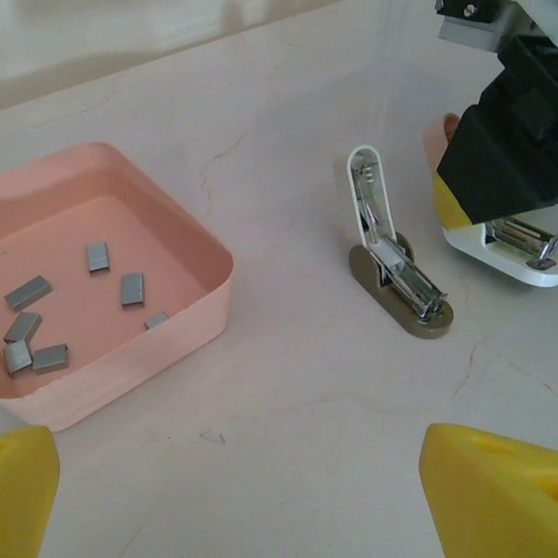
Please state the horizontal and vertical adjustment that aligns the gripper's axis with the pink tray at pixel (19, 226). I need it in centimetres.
In the gripper's own frame, pointing the fingers straight at the pink tray at pixel (19, 226) calls for a shift of 15.4 cm left and 3.5 cm down.

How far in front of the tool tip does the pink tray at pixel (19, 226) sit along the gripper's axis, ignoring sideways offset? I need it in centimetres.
Ignoring sideways offset, the pink tray at pixel (19, 226) is ahead of the fingertips along the gripper's axis by 23.9 cm.

